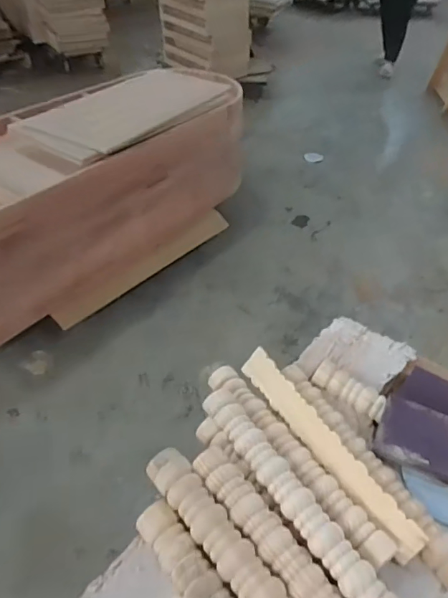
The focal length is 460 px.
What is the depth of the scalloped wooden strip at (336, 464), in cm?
52.3
